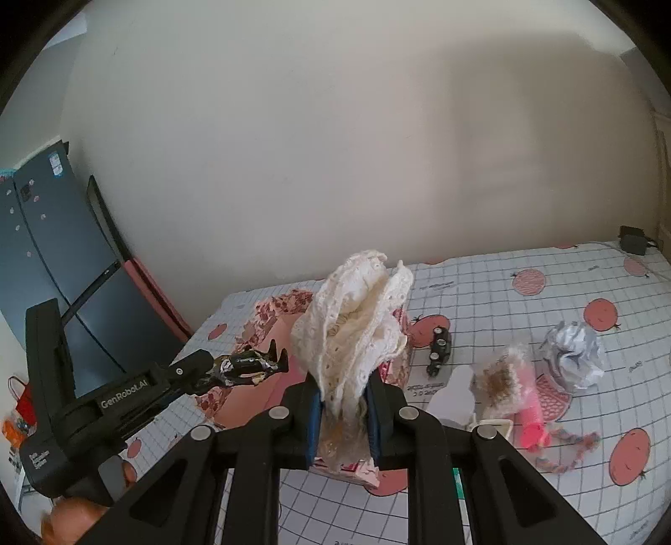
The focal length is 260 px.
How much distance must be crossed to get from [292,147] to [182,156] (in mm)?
441

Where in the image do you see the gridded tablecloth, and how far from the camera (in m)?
(503,294), 0.369 m

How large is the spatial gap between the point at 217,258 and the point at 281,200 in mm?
426

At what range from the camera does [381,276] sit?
11.5 centimetres

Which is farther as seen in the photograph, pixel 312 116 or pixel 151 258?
pixel 151 258

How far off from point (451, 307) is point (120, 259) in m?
1.78

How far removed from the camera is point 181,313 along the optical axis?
138.2cm

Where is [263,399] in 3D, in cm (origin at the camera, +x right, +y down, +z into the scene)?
(-12.2, 18.2, 38.9)

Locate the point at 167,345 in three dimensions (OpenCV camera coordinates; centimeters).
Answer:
(-112.8, 37.3, 142.9)

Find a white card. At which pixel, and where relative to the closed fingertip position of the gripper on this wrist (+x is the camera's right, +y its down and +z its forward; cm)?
(455, 394), offset (13.9, 8.6, 13.2)

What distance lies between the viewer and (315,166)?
56.1 cm

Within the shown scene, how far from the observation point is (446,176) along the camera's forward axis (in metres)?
0.47

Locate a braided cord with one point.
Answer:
(591, 441)

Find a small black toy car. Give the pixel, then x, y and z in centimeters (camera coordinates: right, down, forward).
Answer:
[439,350], at (13.6, 8.0, 31.5)

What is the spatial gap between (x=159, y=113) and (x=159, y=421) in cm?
96.9

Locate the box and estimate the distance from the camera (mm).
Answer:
(272, 318), 442 mm

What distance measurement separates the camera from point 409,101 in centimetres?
39.8

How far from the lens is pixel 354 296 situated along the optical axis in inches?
4.34

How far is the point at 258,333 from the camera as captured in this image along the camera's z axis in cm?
41.4

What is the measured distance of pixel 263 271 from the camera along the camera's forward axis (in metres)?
0.85

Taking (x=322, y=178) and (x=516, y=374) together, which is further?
(x=322, y=178)

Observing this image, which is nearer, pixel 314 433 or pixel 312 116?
pixel 314 433

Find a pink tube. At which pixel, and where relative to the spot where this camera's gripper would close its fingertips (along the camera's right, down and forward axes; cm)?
[529,415], offset (19.8, 9.2, 5.6)
